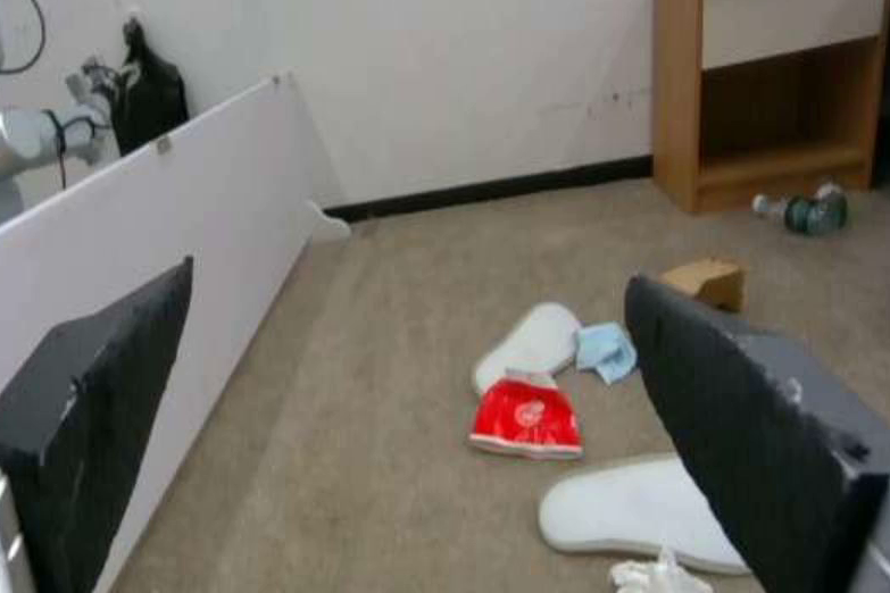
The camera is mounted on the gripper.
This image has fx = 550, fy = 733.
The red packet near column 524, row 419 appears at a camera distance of 85 cm.
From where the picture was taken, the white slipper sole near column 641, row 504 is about 68 cm away.
